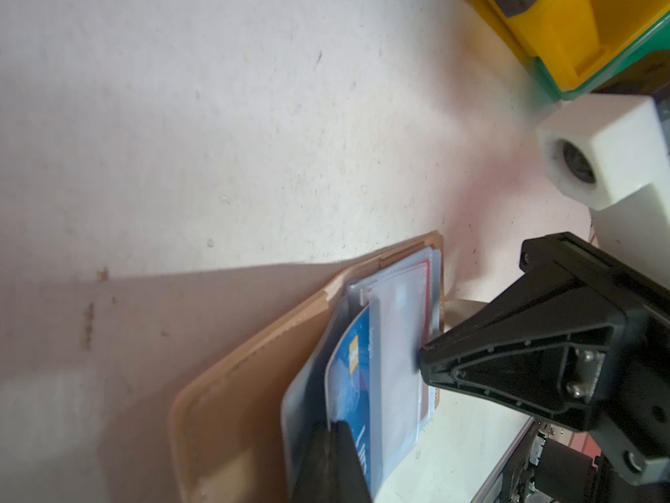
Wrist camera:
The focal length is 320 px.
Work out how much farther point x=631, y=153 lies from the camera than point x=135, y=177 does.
3.4cm
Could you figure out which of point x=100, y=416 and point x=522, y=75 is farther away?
point x=522, y=75
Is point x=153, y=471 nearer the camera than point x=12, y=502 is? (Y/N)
N
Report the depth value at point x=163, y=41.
7.0cm
